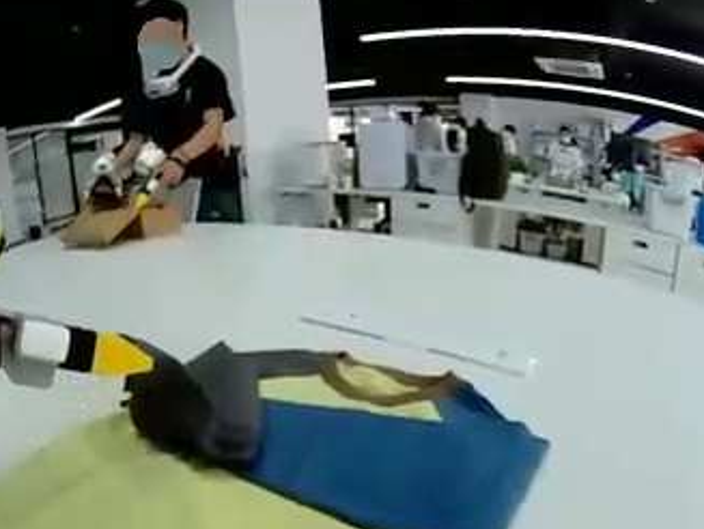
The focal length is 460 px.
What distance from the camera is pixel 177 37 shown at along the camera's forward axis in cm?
150.4

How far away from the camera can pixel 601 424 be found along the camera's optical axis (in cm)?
35.8

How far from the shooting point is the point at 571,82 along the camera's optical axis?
17.893ft

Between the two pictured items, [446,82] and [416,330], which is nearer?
[416,330]

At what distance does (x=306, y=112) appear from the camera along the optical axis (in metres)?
3.273

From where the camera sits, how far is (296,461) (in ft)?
0.983

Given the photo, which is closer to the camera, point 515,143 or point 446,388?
point 446,388

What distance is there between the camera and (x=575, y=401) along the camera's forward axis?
0.398m

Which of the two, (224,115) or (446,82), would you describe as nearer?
(224,115)

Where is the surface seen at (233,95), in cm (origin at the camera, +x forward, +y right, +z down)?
(276.9, -69.7, -112.6)

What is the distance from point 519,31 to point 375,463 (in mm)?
5250

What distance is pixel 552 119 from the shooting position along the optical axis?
579.6 centimetres

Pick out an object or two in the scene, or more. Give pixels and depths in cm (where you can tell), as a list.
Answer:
- thin white strip (416,342): 52.0 cm
- grey fabric (201,401)
- person (179,117): 152.1 cm
- brown box (108,218): 125.2 cm

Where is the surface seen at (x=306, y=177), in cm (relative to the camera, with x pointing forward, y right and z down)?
(284.9, -26.4, -55.3)

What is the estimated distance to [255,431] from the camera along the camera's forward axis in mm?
331

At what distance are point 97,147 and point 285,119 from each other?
3525 mm

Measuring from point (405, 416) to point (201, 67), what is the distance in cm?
155.4

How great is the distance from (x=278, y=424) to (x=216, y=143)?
1409mm
